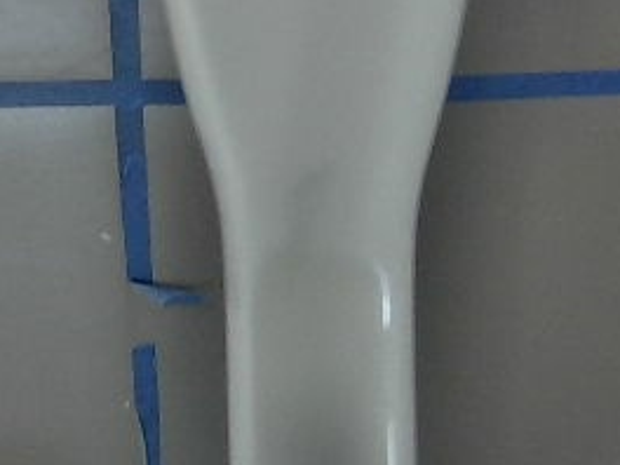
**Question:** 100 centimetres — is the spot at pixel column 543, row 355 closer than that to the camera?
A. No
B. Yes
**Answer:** B.

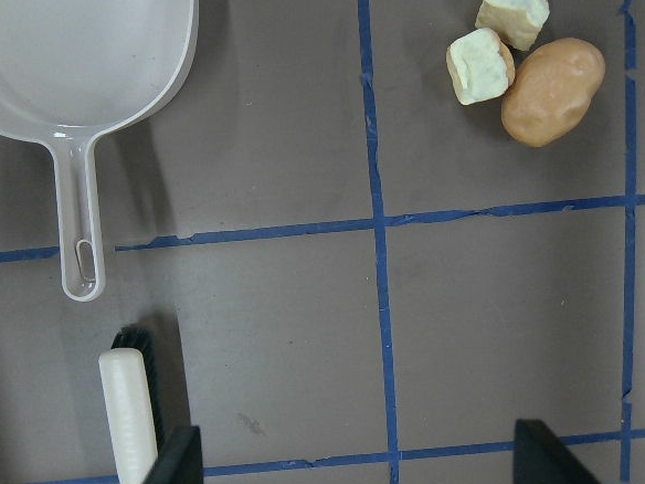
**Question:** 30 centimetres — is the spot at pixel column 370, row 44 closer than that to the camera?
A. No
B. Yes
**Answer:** A.

